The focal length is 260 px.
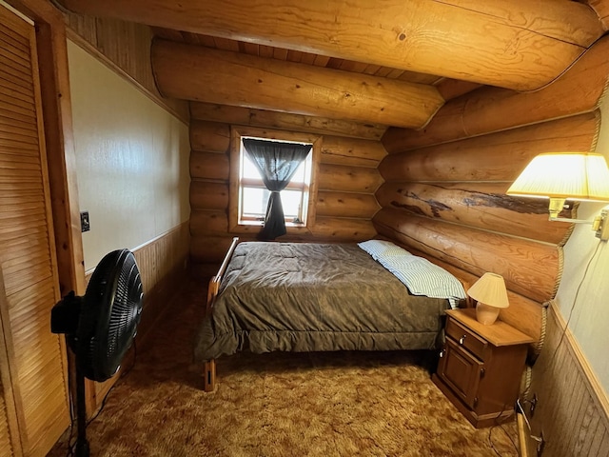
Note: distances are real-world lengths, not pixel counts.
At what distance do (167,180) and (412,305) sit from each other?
8.22 feet

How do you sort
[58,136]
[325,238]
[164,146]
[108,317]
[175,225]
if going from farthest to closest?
1. [325,238]
2. [175,225]
3. [164,146]
4. [58,136]
5. [108,317]

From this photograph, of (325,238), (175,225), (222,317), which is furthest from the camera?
(325,238)

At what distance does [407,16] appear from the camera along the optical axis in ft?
4.13

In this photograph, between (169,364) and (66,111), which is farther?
(169,364)

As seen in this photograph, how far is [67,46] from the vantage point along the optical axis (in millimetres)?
1201

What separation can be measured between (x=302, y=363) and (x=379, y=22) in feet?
7.43

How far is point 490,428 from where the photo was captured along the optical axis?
1.58m

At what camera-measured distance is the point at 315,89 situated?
2.43 meters

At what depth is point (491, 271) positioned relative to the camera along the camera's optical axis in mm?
1912

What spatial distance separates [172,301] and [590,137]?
3.52m

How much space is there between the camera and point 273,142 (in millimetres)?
3367

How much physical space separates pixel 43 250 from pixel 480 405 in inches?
99.1

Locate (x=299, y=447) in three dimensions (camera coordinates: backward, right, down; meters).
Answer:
(-1.38, -0.03, 1.17)

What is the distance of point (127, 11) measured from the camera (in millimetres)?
1237

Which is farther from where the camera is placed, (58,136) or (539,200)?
(539,200)

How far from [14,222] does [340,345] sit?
73.3 inches

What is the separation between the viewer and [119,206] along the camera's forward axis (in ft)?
5.56

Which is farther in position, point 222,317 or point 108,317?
point 222,317

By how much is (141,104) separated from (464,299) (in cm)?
287

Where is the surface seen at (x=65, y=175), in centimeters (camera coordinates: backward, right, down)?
(-121, -113, -25)

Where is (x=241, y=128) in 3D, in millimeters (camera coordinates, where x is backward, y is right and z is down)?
(-3234, -797, -1264)

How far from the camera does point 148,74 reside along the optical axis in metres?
2.07
